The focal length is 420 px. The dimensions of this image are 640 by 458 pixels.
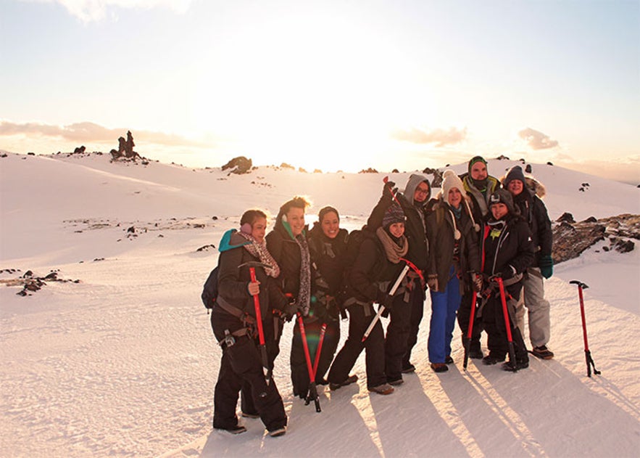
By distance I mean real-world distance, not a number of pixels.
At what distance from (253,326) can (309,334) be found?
691 millimetres

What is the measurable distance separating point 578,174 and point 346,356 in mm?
42111

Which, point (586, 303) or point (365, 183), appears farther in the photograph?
point (365, 183)

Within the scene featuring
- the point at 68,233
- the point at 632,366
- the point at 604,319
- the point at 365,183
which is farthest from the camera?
the point at 365,183

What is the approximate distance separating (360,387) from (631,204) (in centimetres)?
3406

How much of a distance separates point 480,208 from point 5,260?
16014 millimetres

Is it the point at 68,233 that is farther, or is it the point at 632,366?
the point at 68,233

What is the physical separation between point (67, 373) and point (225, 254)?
3.02 m

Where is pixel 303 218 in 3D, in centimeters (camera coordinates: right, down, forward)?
(-16, -10, 412)

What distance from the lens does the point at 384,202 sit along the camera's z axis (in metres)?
4.41

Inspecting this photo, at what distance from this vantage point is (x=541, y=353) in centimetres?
468

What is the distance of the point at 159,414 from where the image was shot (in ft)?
13.7

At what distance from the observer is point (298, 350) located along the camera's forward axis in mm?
4246

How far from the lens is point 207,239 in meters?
17.2

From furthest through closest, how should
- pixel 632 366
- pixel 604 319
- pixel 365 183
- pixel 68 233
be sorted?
pixel 365 183
pixel 68 233
pixel 604 319
pixel 632 366

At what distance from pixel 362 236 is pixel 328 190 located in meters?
38.8

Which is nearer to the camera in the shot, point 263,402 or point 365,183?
point 263,402

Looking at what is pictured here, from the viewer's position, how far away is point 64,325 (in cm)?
685

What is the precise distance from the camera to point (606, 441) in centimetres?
319

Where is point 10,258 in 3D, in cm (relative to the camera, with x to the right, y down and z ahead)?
(-1110, 104, 1520)

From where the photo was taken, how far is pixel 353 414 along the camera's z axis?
3.89 m

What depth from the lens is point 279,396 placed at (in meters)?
3.71

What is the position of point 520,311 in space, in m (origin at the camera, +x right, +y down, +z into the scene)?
(2.24, 0.93, 4.75)
